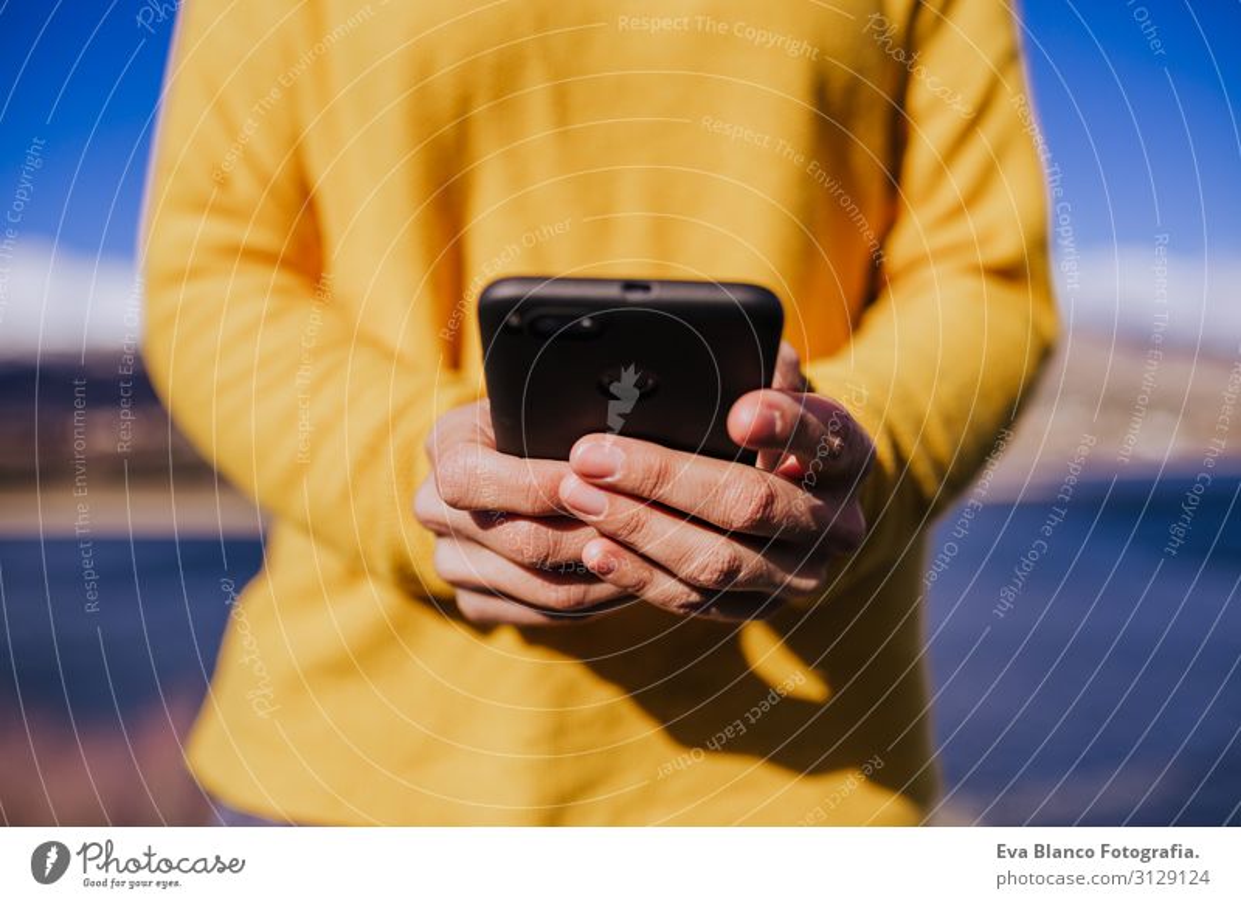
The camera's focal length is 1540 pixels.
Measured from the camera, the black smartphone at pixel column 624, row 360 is 16.0 inches away.
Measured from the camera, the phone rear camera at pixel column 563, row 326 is 15.5 inches away.
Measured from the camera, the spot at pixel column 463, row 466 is 15.9 inches away.
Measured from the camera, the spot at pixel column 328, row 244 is 18.2 inches away.
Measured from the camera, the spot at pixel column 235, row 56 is 17.6 inches away.
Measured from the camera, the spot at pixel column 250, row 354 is 17.3 inches away.
